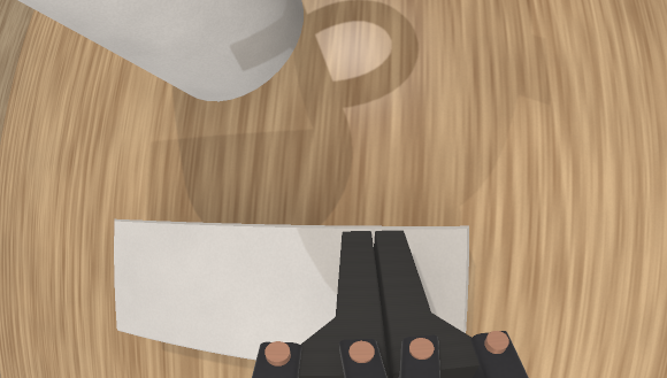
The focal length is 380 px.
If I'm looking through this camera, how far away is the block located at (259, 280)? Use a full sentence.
From the viewpoint of this photo, the block located at (259, 280) is 0.118 m away.
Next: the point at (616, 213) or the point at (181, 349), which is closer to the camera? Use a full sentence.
Looking at the point at (616, 213) and the point at (181, 349), the camera sits closer to the point at (616, 213).
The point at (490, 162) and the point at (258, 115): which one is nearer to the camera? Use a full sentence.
Of the two, the point at (490, 162) and the point at (258, 115), the one nearest the camera is the point at (490, 162).
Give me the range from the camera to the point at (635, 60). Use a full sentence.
The depth of the point at (635, 60) is 0.117 m.
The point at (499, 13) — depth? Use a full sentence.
Looking through the camera, the point at (499, 13) is about 0.133 m away.
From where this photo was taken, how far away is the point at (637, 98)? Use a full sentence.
Measured from the camera, the point at (637, 98) is 0.116 m away.
